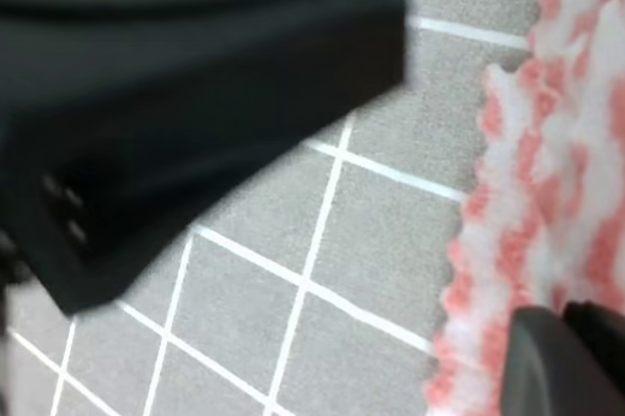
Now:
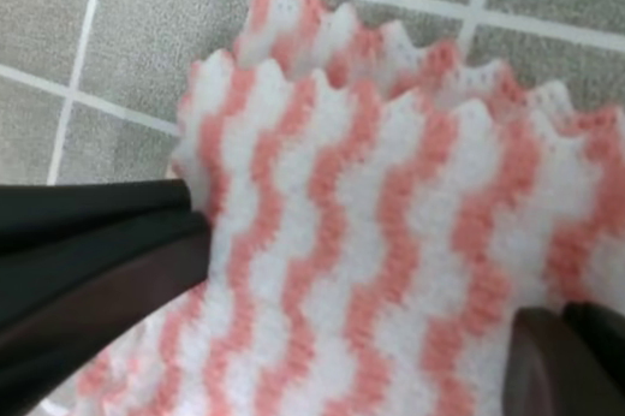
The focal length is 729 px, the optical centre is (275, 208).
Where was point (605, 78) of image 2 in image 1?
out of view
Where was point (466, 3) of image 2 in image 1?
out of view
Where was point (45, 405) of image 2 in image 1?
[348, 313]
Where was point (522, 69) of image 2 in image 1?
out of view
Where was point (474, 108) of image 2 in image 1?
out of view
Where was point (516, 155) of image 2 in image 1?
out of view
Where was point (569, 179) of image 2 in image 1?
out of view
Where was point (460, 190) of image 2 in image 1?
out of view
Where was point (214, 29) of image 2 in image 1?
out of view
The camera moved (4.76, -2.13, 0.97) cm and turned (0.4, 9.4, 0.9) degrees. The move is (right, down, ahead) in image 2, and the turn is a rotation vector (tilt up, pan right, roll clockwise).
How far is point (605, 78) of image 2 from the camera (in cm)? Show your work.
Match in image 1: out of view, so can't triangulate
Depth ≈ 12.7 cm
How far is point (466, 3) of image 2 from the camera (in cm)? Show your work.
Match in image 1: out of view, so can't triangulate
Depth ≈ 13.8 cm
